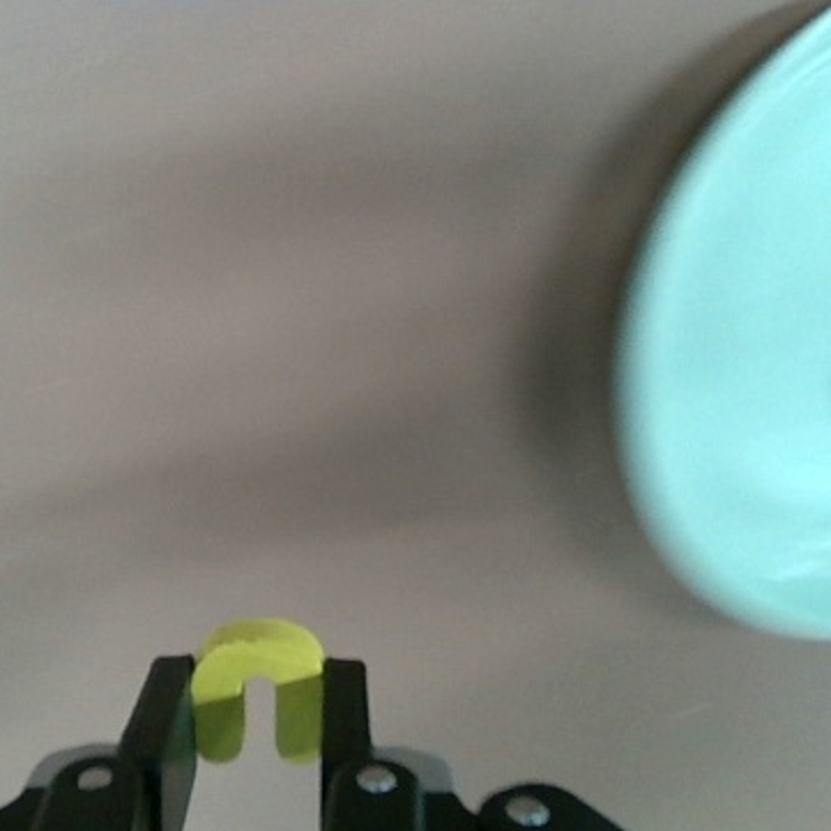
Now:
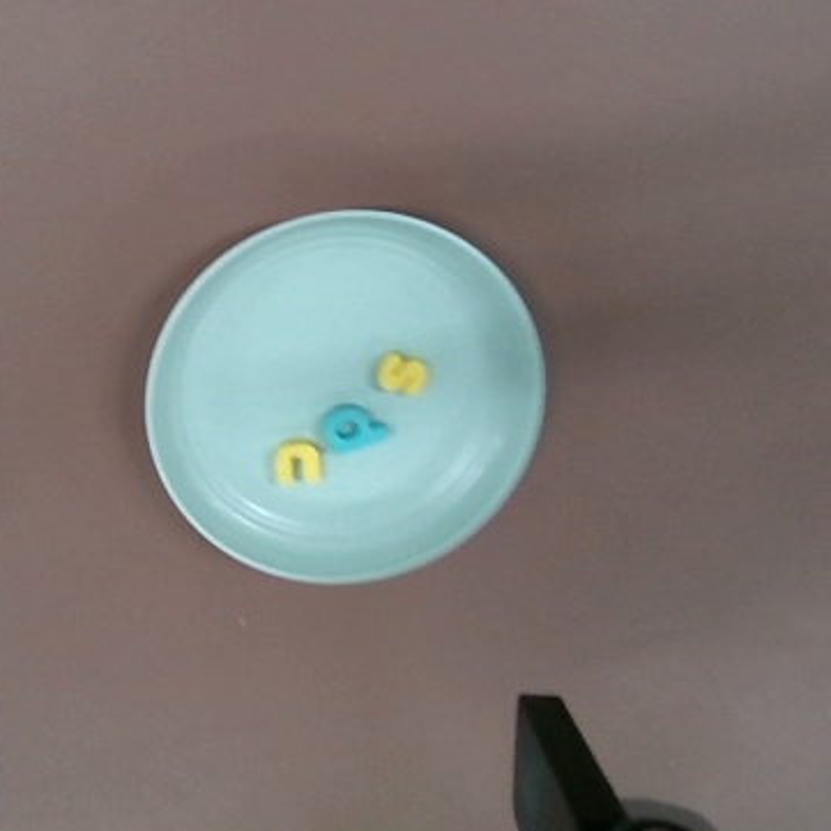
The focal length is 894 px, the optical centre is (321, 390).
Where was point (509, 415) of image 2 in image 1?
out of view
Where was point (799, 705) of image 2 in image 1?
out of view
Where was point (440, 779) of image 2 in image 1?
out of view
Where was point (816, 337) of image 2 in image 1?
out of view
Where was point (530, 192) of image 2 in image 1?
out of view
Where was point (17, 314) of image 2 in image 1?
[358, 222]
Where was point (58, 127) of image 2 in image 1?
out of view
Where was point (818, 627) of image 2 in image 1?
out of view
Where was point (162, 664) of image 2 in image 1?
hidden
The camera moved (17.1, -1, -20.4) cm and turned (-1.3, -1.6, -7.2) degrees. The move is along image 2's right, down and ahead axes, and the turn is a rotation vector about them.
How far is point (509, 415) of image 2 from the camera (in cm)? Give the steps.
Match in image 1: out of view, so can't triangulate
Depth ≈ 46.5 cm
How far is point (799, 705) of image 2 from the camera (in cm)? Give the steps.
Match in image 1: out of view, so can't triangulate
Depth ≈ 58.1 cm
